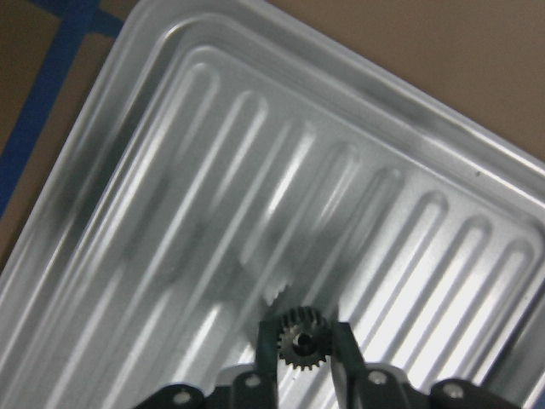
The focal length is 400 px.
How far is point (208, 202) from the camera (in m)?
0.15
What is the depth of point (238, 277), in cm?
15.6
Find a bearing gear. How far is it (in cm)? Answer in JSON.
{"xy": [305, 332], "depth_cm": 14.5}
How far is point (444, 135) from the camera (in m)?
0.15
